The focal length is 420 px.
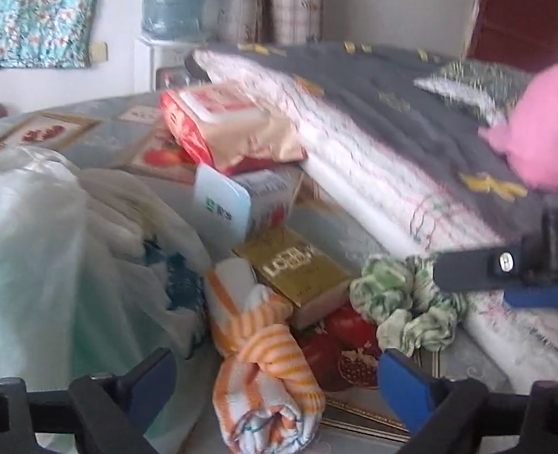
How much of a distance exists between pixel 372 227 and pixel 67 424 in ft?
1.047

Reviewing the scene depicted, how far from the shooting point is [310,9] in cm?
172.5

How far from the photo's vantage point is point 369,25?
211.9 cm

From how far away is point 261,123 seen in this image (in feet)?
1.432

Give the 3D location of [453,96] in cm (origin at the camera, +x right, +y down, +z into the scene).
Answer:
(29.8, -22.8, 65.6)

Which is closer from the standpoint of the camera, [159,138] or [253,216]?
[253,216]

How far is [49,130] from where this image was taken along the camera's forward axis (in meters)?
0.504

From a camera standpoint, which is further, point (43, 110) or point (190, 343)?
point (43, 110)

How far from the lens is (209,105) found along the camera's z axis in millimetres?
453

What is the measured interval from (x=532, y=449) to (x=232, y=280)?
21.1 cm

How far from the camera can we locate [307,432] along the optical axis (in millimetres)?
181

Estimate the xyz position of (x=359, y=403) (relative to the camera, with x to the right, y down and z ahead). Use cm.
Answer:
(4.6, 10.1, 22.4)

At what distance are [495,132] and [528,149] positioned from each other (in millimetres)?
87

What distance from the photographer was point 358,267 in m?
0.330

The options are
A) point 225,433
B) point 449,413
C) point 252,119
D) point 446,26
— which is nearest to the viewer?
point 449,413

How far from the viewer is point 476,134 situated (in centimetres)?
57.6

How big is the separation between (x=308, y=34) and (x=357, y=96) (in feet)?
4.657

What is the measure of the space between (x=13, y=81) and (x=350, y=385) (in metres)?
1.844

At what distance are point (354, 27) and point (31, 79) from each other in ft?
5.362

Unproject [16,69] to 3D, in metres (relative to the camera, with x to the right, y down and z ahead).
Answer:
(-1.104, -0.687, 1.438)

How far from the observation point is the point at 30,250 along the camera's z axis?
153 mm

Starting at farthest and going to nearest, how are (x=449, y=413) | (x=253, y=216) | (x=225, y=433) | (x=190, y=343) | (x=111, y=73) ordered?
(x=111, y=73), (x=253, y=216), (x=190, y=343), (x=225, y=433), (x=449, y=413)

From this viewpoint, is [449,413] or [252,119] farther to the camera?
[252,119]
